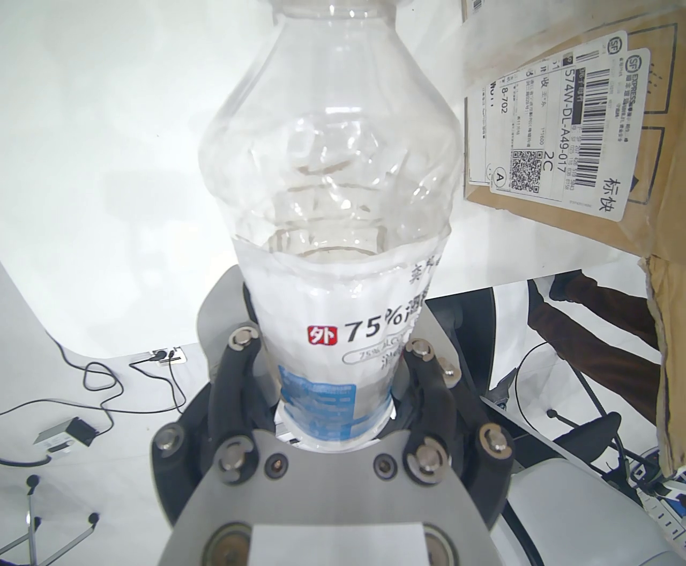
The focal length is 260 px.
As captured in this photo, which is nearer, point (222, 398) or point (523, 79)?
point (222, 398)

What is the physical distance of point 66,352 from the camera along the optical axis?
0.911 m

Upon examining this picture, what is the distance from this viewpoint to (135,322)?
0.842ft

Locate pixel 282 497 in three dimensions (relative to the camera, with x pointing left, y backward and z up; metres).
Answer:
(0.011, -0.052, -0.044)

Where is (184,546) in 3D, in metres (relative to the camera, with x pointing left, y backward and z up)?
(0.029, -0.045, -0.050)

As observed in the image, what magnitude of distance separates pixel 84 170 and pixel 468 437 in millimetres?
299

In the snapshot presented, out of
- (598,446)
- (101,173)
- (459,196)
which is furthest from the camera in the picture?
(598,446)

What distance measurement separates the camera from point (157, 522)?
144.6cm

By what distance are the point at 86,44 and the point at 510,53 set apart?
291 mm

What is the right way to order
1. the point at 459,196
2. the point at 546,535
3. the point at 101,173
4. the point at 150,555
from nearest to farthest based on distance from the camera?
the point at 101,173
the point at 459,196
the point at 546,535
the point at 150,555

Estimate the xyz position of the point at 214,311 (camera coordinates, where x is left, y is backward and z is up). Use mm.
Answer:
(50, -107, -10)

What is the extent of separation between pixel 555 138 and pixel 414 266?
0.163 m

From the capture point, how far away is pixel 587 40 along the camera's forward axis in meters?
0.106

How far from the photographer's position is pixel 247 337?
0.094m

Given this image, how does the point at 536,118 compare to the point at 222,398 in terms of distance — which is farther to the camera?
the point at 536,118

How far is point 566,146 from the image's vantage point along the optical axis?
13.9 centimetres

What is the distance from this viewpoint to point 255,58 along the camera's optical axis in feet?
0.581

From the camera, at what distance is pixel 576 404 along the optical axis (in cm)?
166.8

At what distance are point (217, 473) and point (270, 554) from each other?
20mm

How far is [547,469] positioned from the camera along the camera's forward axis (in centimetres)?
42.7

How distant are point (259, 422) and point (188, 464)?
2.1cm

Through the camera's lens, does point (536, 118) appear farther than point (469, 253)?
No

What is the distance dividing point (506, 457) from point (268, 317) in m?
0.076
